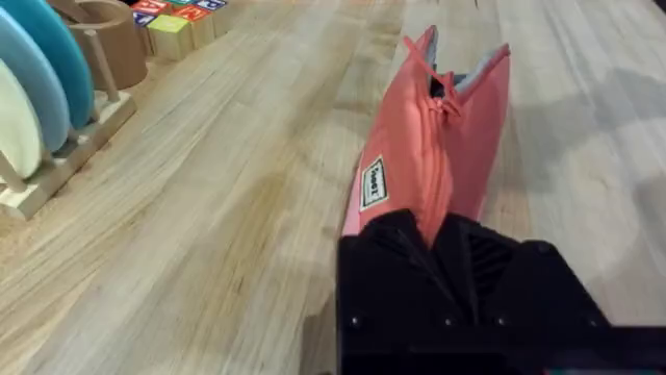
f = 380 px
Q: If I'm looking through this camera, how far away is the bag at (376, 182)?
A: 23.1 centimetres.
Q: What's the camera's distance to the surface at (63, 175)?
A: 26.2 centimetres.
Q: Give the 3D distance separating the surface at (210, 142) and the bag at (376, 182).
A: 15.3 centimetres.
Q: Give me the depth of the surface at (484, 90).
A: 24.4 centimetres.
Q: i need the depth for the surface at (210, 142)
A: 31.1 centimetres.
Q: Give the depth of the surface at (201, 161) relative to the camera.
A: 29.5 centimetres.
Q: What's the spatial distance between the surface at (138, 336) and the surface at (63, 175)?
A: 13.4 centimetres.
